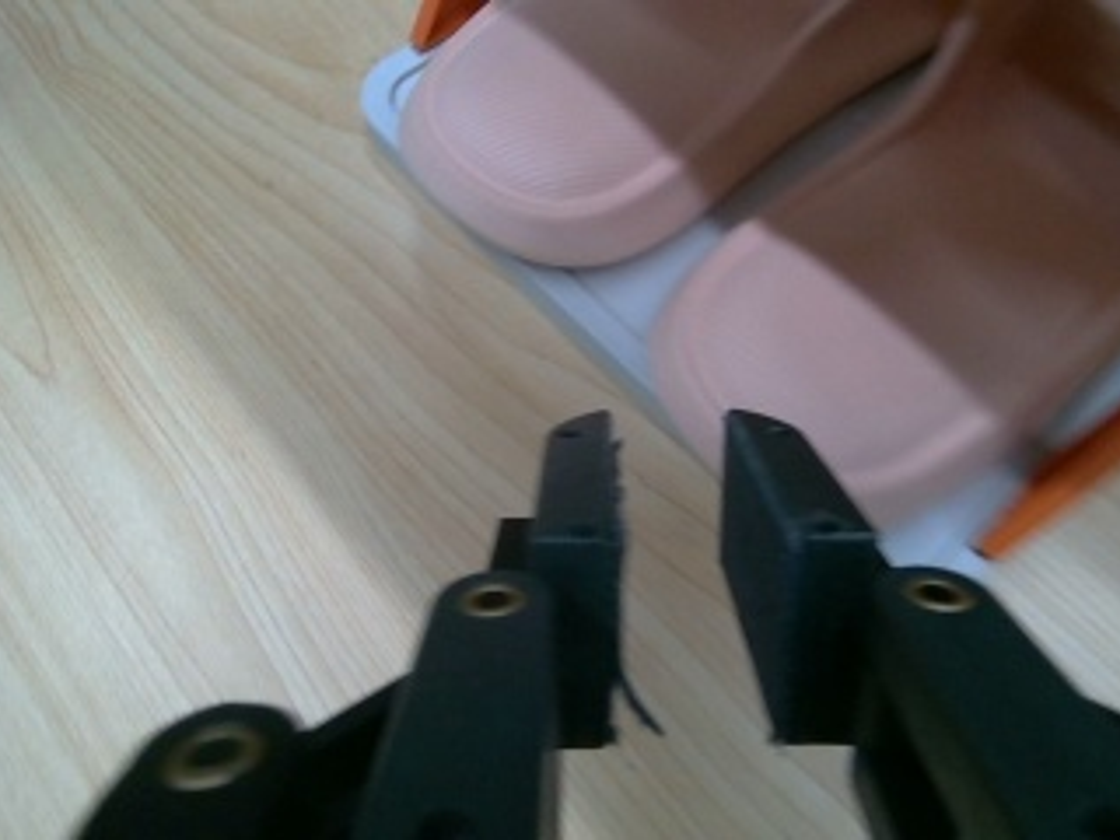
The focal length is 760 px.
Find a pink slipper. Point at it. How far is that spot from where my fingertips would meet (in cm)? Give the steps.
Where the fingertips would meet: at (664, 463), depth ≈ 11.2 cm
Pink slipper: at (901, 313), depth ≈ 20.1 cm
Forward = object depth − fingertip depth = 20.1 − 11.2 = 8.9 cm
Right of the fingertips ≈ 7.0 cm
Down from the fingertips ≈ -3.5 cm
Straight-line distance = √(forward² + right² + down²) = √(8.9² + 7.0² + (-3.5)²) = 11.9 cm
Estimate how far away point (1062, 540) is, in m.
0.218
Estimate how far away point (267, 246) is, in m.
0.237
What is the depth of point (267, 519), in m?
0.205
